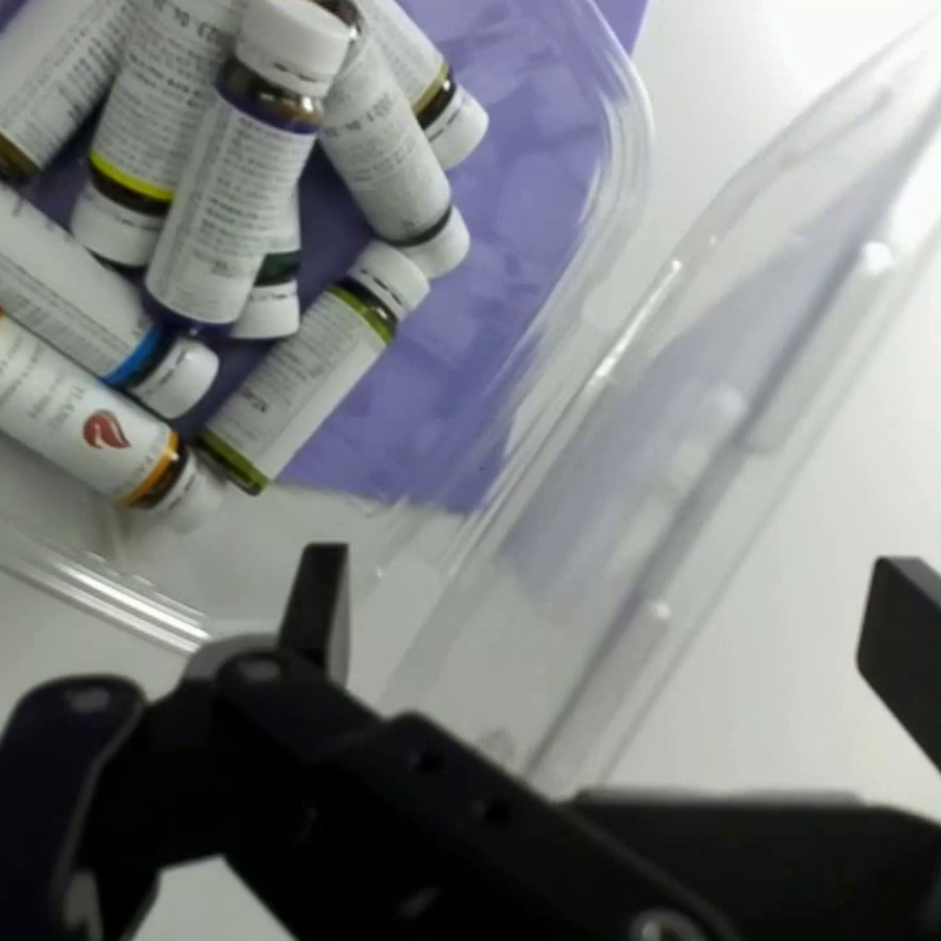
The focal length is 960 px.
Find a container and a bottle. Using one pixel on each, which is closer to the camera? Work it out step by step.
Container: at (546, 550), depth ≈ 35.3 cm
Bottle: at (267, 420), depth ≈ 25.9 cm
Compare the depths: 25.9 < 35.3
Answer: bottle
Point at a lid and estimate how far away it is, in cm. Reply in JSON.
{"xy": [116, 230], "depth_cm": 22.6}
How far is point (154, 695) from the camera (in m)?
0.295
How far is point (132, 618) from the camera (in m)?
0.280
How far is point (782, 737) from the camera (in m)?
0.465
